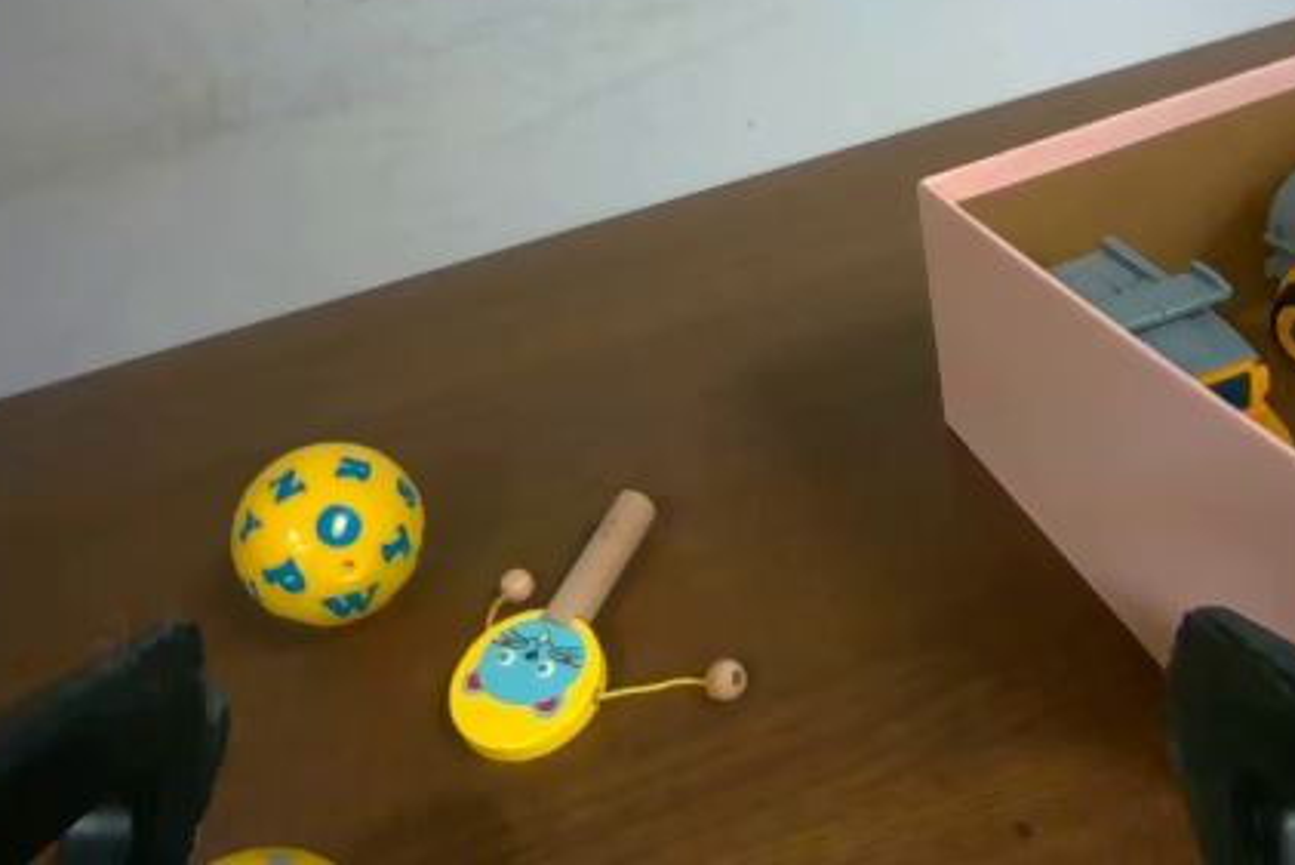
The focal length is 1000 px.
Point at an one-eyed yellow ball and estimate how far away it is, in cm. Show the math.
Location: (333, 509)
Endpoints: (265, 470), (391, 596)
Span in pixels = √((391 − 265)² + (596 − 470)²) = 178 px
Real span ≈ 6.1 cm
Depth = focal length × real span ÷ span in pixels = 1000 × 6.1 ÷ 178 = 34.3 cm
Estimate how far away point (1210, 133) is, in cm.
34.9
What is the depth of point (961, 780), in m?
0.26
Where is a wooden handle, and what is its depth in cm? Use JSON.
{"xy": [598, 567], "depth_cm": 34.2}
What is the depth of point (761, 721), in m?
0.29
